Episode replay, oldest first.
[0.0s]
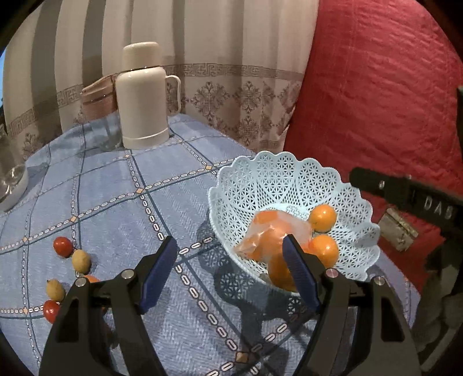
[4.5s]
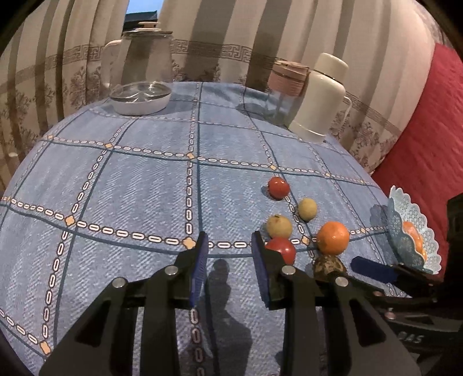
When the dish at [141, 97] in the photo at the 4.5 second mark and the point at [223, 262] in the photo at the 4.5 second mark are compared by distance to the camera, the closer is the point at [223, 262] in the photo at the 4.5 second mark.
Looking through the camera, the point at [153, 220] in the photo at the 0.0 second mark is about 21.5 centimeters away.
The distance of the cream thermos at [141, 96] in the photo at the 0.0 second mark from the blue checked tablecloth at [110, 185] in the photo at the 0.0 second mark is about 19.1 centimeters.
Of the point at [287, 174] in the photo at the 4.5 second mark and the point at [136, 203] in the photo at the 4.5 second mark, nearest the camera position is the point at [136, 203] in the photo at the 4.5 second mark.
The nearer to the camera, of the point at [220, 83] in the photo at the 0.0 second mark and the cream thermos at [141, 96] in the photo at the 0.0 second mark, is the cream thermos at [141, 96] in the photo at the 0.0 second mark.
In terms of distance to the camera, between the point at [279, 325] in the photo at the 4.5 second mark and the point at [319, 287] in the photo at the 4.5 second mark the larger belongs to the point at [279, 325] in the photo at the 4.5 second mark.
